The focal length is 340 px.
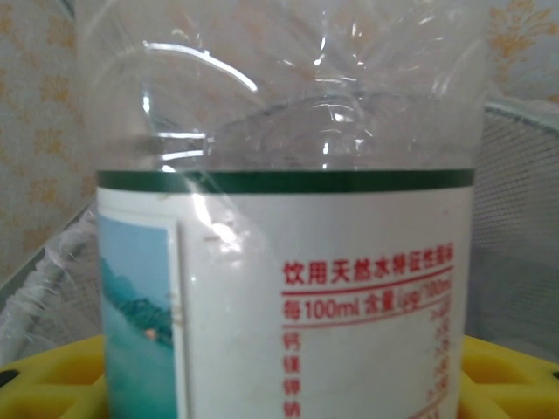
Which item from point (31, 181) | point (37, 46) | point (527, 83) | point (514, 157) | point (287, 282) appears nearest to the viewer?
point (287, 282)

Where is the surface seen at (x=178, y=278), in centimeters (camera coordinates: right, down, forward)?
(-1.5, 1.0, 4.8)

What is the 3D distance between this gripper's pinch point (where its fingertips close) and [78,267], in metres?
0.12

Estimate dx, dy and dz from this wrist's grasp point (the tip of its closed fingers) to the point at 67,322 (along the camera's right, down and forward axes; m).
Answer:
(-0.099, 0.018, 0.061)

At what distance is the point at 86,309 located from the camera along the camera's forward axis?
163mm

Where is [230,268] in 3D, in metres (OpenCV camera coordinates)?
(-0.007, 0.009, 0.047)

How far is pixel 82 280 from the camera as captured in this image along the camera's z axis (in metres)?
0.17

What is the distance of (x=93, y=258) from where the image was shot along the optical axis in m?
0.17

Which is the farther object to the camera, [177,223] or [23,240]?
[23,240]

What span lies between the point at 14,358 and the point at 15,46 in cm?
59.9

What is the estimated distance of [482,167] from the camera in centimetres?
17.4

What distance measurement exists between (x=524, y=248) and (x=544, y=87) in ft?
0.67

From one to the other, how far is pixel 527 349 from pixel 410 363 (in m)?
0.18

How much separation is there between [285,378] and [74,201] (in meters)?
0.77

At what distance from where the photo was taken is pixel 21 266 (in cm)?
57.3

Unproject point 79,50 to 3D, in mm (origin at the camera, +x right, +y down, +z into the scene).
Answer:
(-364, -280, 604)

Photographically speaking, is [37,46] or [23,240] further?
[23,240]

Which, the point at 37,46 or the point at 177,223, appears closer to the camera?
the point at 177,223

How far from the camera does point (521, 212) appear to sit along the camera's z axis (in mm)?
173

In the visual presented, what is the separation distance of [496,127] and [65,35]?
2.261 feet

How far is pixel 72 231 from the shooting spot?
166 millimetres

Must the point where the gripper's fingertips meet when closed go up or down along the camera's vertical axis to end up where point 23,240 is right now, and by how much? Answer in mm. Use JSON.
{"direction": "down", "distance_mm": 28}

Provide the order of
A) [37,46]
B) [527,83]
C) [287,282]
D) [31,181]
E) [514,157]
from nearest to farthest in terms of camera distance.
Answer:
[287,282], [514,157], [527,83], [37,46], [31,181]

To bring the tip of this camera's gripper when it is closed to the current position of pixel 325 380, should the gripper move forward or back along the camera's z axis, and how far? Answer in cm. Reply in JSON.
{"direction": "back", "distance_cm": 4.6}

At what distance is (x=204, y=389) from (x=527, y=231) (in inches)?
7.44

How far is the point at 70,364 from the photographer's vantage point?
0.07 metres

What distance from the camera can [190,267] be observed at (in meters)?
0.05
